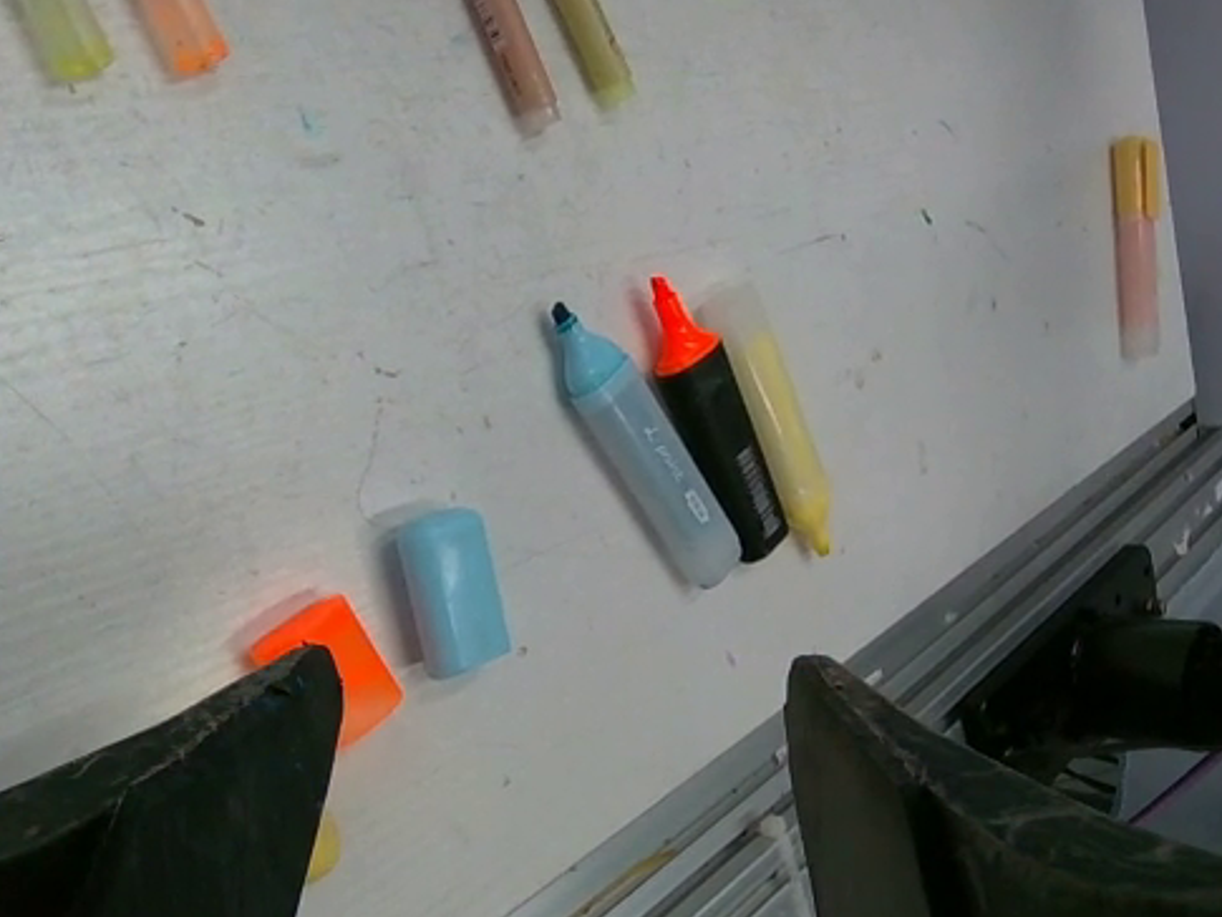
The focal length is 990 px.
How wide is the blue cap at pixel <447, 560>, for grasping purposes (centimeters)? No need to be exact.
Maybe 2 centimeters.
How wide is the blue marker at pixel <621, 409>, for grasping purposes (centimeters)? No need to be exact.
Maybe 2 centimeters.
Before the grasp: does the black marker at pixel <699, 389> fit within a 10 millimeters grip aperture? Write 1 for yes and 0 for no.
0
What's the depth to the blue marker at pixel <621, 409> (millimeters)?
It's roughly 292 millimeters from the lens.
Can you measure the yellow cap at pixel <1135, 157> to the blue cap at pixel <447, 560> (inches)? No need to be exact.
The distance is about 19 inches.
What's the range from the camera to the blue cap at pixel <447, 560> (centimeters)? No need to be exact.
It's 25 centimeters away.
